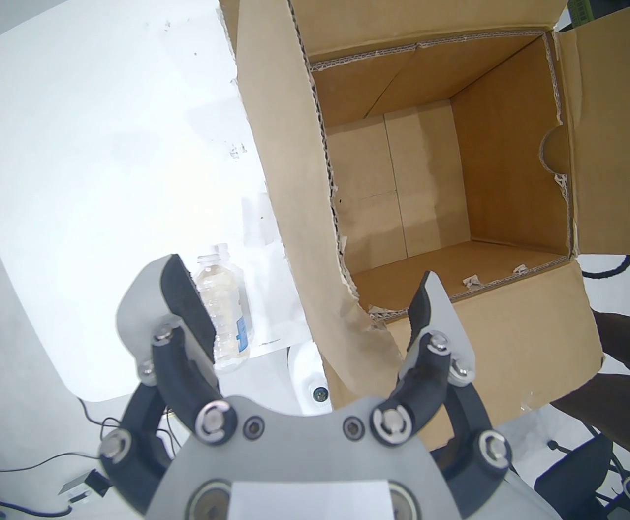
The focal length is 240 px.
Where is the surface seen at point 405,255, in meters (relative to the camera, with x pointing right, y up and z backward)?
(0.163, 0.011, -0.382)

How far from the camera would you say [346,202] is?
1.175 feet

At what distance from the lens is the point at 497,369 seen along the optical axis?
0.731 ft

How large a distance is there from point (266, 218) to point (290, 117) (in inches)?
10.15

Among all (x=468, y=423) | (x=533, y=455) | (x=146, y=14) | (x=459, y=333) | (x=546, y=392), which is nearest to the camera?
(x=468, y=423)

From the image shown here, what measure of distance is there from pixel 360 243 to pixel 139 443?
1.133 feet

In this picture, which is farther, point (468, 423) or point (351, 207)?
point (351, 207)

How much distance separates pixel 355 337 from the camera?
0.401 ft

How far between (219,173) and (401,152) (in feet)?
0.90

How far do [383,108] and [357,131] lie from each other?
4.5 cm

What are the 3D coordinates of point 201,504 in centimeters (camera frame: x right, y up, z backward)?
(-2.2, -5.1, -4.5)

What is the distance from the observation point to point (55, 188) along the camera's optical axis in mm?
317

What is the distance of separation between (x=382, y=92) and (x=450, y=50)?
0.08m

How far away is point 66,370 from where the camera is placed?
1.190 feet

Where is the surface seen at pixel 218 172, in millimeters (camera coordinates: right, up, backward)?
(-126, 132, -339)

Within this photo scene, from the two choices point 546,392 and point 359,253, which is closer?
point 546,392

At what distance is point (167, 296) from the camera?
0.09m

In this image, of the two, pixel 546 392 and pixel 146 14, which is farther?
pixel 146 14

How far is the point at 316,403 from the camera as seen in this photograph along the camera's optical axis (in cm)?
73.4

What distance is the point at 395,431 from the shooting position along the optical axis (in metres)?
0.06

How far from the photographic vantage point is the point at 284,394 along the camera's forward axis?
1.08m

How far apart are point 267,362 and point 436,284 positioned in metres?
1.08

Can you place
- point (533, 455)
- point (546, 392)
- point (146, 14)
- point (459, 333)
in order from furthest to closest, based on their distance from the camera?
point (533, 455) > point (146, 14) > point (546, 392) > point (459, 333)
